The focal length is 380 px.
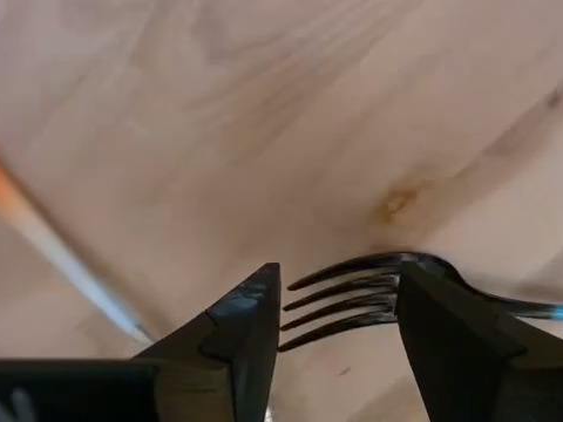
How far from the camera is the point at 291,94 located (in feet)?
0.36

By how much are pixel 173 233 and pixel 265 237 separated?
0.03m

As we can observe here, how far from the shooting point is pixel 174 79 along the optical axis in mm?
109

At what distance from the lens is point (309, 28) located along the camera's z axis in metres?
0.11

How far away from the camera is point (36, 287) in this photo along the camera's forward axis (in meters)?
0.12

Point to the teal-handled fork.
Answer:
(425, 258)

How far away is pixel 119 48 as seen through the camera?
0.11 metres

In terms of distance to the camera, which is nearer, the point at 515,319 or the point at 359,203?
the point at 515,319

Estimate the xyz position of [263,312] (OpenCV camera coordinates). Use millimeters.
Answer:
(-4, 22, 81)

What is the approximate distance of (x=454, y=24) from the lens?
4.20 inches

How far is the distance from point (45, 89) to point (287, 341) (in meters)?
0.11

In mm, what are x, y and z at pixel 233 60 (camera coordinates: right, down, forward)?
(-13, -43, 108)

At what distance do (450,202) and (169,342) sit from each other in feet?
0.32

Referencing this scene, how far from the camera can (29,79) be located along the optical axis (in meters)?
0.11

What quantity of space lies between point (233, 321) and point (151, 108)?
0.233 ft

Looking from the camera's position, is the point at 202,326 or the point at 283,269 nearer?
the point at 202,326

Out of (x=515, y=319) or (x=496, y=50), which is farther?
(x=496, y=50)

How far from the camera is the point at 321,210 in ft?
0.40
